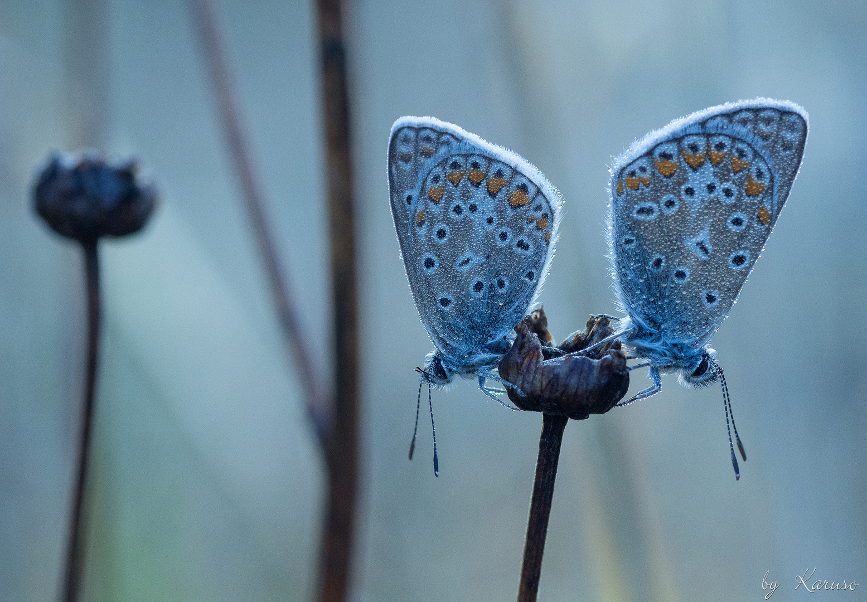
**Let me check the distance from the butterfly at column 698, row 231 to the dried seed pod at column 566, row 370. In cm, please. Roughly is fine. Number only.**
2

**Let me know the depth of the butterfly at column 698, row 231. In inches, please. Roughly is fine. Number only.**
3

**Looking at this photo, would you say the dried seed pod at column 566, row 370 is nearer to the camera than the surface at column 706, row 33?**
yes

